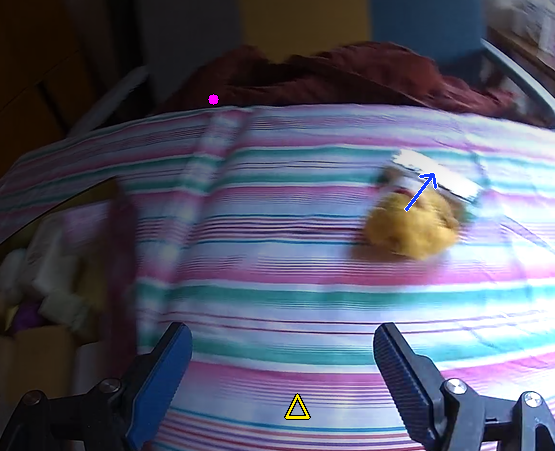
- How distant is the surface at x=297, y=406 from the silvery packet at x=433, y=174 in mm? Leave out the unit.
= 242
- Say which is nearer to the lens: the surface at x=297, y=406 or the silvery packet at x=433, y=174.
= surface at x=297, y=406
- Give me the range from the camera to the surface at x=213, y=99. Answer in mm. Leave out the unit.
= 526
